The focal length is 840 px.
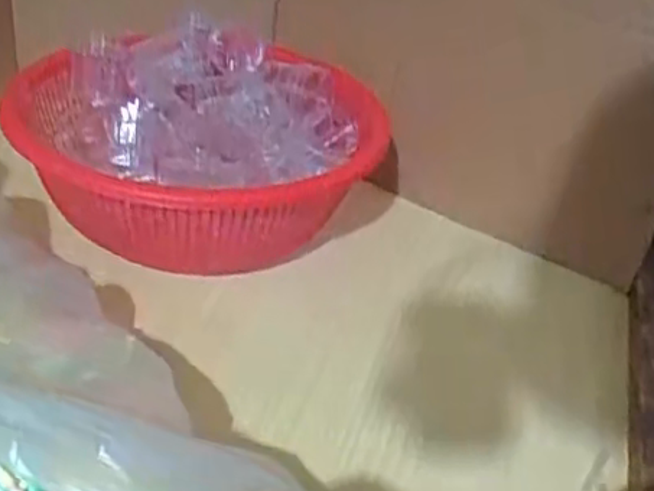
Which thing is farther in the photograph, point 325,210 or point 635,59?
point 635,59

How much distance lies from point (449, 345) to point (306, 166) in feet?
0.525

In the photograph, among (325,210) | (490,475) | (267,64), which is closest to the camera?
(490,475)

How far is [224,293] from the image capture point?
563 millimetres

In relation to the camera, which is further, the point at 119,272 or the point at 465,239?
the point at 465,239

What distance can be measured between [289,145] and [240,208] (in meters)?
0.112

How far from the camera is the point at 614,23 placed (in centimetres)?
57.9

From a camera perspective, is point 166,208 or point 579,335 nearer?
point 166,208

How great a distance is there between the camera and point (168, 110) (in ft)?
2.057

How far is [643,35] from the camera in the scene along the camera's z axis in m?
0.604

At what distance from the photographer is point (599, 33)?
1.947 feet

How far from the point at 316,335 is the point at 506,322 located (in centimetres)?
12.9

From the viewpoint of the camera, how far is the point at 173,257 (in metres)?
0.554

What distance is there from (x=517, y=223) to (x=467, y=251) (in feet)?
1.006

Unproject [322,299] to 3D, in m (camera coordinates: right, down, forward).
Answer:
(-0.003, 0.039, 0.601)

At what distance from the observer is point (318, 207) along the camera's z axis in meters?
0.529

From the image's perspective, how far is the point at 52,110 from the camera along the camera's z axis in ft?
2.014

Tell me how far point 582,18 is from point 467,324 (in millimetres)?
213

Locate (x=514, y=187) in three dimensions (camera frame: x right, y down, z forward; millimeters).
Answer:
(188, -59, 860)

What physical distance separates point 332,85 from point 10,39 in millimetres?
369

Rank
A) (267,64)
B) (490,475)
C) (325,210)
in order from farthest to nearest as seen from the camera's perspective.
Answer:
1. (267,64)
2. (325,210)
3. (490,475)

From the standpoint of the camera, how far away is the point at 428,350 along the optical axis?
546mm

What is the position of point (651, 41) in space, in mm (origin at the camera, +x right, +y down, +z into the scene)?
(232, -146, 618)
